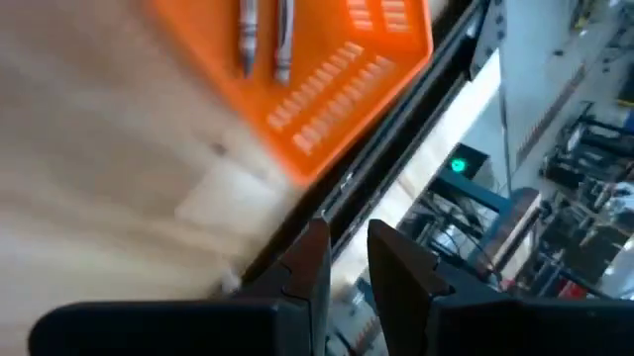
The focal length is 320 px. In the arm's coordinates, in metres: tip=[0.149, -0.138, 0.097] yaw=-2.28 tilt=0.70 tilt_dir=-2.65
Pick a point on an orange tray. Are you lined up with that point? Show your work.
Orange tray: at (362, 39)
Where the gripper would land if lowered straight down: (217, 120)
Error right in the picture ≈ 0.100 m
Error up in the picture ≈ 0.034 m
Picture right, in the arm's axes = (cos(yaw), sin(yaw)) = (cos(-2.28), sin(-2.28)) = (-0.651, -0.759)
Picture up, in the arm's axes = (-sin(yaw), cos(yaw)) = (0.759, -0.651)
Move = error right · picture right + error up · picture up = 0.100 · (-0.651, -0.759) + 0.034 · (0.759, -0.651) = (-0.039, -0.098) m
New position = tip + move = (0.149, -0.138) + (-0.039, -0.098) = (0.110, -0.236) m
Distance to move = √((-0.039)² + (-0.098)²) = 0.105 m
Lined up (within 0.02 m)? 0.105 ≥ 0.02, so no
